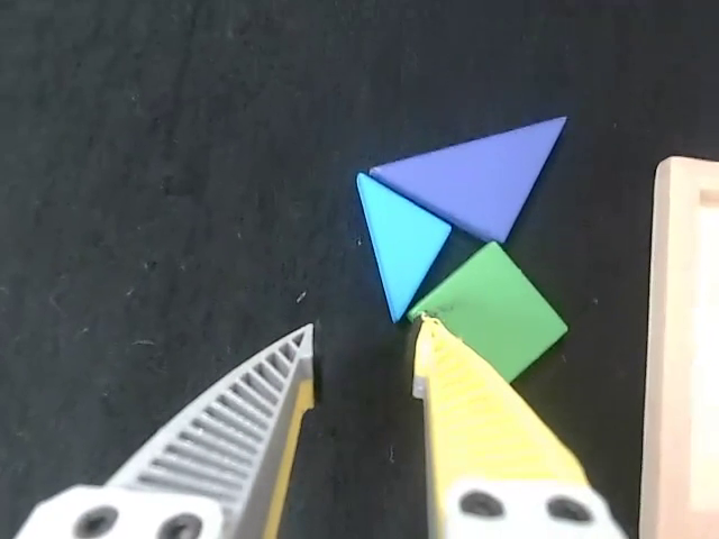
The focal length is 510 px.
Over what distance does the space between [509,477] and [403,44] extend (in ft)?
0.471

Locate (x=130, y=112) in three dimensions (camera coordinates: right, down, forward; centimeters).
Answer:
(-7.2, -5.0, 16.9)

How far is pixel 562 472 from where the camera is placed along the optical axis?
0.266 ft

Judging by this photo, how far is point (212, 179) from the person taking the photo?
166 millimetres

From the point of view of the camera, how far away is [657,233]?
0.166 metres

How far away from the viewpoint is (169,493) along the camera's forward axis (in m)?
0.076

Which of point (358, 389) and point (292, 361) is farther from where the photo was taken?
point (358, 389)

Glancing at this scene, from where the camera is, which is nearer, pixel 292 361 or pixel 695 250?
pixel 292 361

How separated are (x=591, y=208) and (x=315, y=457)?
0.118 m

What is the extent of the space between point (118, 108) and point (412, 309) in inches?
4.58

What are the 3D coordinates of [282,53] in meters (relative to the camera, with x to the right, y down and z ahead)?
(-0.022, -0.071, 0.173)

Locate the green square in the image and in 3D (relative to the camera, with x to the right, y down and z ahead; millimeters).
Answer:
[493, 309], at (44, 14, 154)

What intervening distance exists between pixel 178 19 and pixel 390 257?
0.109m

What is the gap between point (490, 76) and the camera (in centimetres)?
17.3

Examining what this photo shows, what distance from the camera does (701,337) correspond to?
0.525ft

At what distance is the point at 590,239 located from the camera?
16.6 centimetres

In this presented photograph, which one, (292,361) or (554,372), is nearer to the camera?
(292,361)

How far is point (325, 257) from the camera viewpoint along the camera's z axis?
0.163 meters
